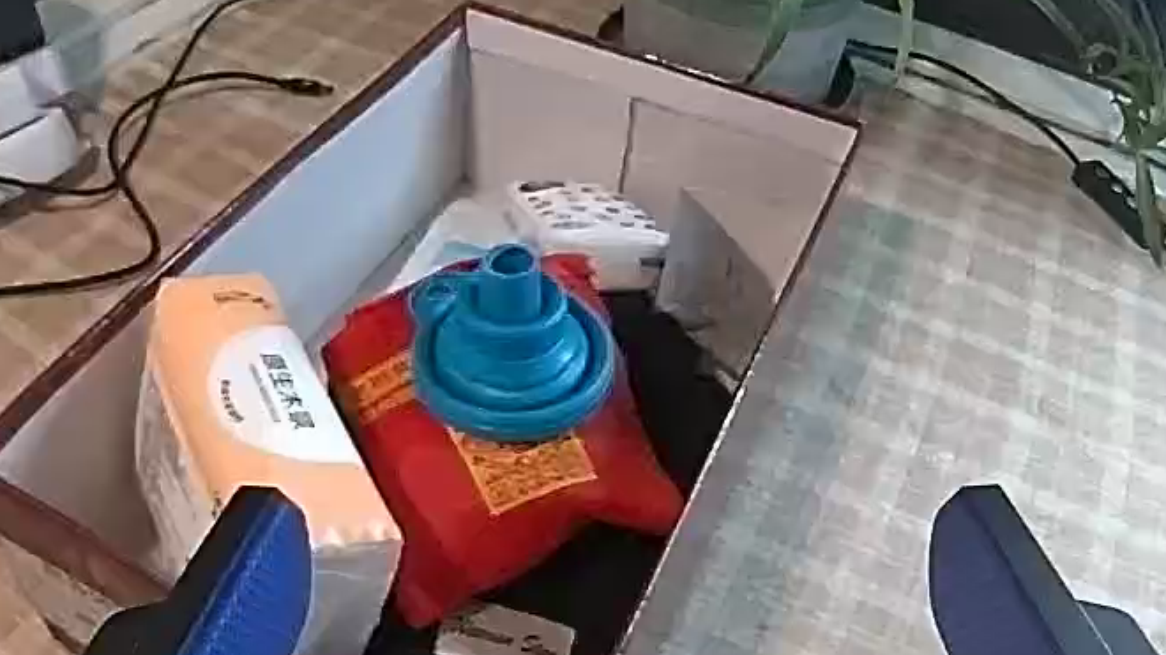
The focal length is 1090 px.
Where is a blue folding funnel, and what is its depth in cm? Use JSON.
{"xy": [507, 350], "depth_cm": 31.0}
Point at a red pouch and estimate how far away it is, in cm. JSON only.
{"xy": [527, 484], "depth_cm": 30.8}
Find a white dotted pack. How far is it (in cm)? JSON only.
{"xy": [578, 212], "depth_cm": 44.6}
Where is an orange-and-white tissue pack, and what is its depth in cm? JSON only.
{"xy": [253, 436], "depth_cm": 26.9}
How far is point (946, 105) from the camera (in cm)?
65.3
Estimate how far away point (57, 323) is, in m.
0.429
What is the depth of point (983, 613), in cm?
10.0
